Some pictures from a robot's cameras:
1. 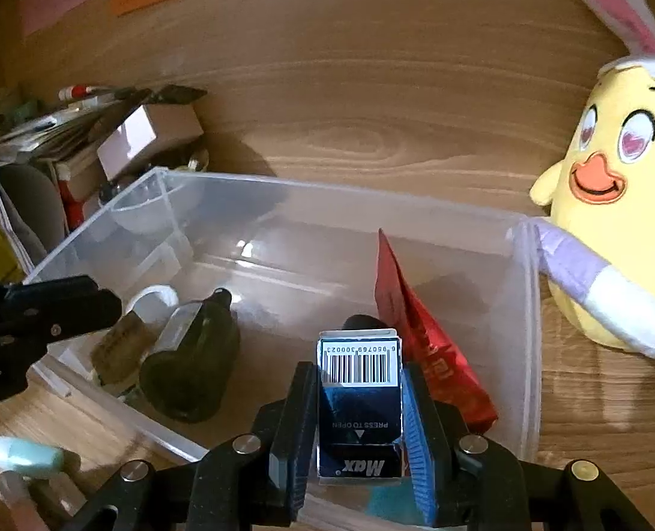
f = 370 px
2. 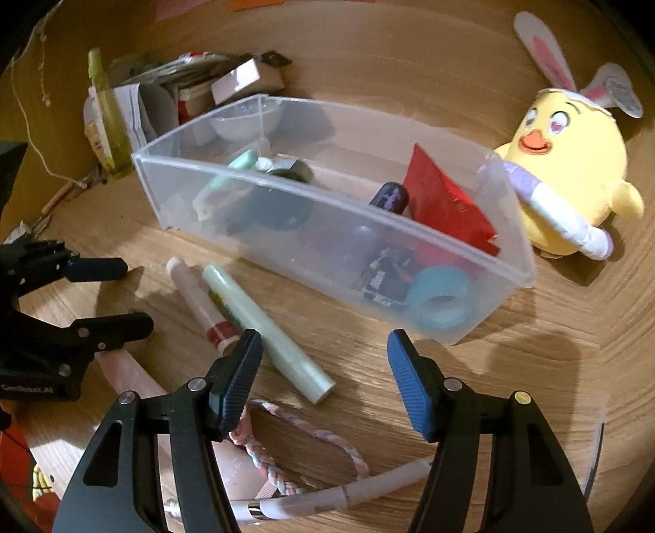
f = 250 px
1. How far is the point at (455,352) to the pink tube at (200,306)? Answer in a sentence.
As the crow flies, the point at (455,352) to the pink tube at (200,306) is 15.4 centimetres.
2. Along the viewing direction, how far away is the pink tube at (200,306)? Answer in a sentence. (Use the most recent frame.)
Seen from the camera, the pink tube at (200,306) lies at a depth of 13.5 centimetres.
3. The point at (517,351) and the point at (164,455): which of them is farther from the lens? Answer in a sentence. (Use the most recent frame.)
Checking the point at (517,351) against the point at (164,455), the farther from the camera turns out to be the point at (517,351).
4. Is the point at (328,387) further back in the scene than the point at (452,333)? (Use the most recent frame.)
nope
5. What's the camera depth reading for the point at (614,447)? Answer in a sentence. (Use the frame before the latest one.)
The scene depth at the point at (614,447) is 13.6 centimetres.
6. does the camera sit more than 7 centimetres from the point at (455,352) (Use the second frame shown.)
yep
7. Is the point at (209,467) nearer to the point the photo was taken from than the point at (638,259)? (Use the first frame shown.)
yep
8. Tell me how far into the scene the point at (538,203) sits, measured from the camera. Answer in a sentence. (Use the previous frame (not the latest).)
The point at (538,203) lies at roughly 25.7 centimetres from the camera.
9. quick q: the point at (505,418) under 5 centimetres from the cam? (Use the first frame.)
nope
